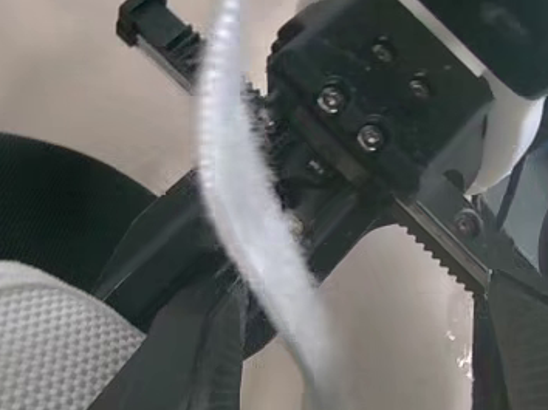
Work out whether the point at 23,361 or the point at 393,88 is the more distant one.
the point at 393,88
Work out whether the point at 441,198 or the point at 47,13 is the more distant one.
the point at 47,13
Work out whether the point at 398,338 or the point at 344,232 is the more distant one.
the point at 398,338
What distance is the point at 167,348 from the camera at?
about 8.0 cm
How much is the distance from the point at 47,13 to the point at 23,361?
about 13.9 cm
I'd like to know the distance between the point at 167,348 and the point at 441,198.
about 6.3 cm
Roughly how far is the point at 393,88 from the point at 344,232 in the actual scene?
about 2.9 cm
